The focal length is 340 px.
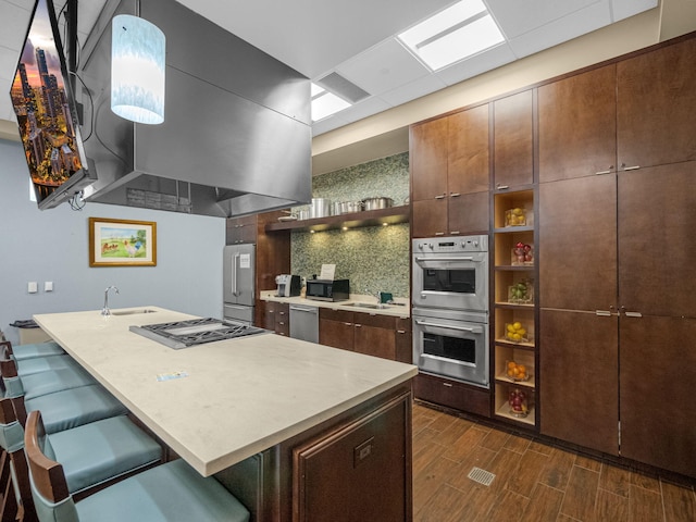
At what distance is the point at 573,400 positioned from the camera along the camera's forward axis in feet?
8.02

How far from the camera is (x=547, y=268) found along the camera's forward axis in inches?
102

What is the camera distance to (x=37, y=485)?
0.74 m

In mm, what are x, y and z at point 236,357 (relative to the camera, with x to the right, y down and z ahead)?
(-563, 486, 1704)

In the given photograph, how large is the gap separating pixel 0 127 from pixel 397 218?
4.35 meters

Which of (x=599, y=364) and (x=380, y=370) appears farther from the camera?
(x=599, y=364)

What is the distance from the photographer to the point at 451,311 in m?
3.05

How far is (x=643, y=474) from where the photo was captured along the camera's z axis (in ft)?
7.20

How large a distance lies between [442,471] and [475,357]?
3.31 ft

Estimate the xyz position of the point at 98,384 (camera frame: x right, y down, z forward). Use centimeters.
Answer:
(-146, 72, 197)

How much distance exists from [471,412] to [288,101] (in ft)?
9.50

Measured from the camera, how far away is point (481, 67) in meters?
2.89

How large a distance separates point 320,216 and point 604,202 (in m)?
3.16

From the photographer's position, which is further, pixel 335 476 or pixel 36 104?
pixel 36 104

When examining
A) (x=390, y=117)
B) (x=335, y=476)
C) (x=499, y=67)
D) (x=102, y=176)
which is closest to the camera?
(x=335, y=476)

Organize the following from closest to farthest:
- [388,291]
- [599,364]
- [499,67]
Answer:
[599,364] < [499,67] < [388,291]

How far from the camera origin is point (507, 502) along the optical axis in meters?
1.92

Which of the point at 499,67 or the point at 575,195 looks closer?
the point at 575,195

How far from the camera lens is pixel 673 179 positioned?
211 cm

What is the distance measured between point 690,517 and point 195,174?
10.5 ft

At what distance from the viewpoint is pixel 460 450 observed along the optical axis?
2463mm

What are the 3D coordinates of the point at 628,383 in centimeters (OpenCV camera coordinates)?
(186, 81, 225)

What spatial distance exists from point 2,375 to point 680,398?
3.65 m
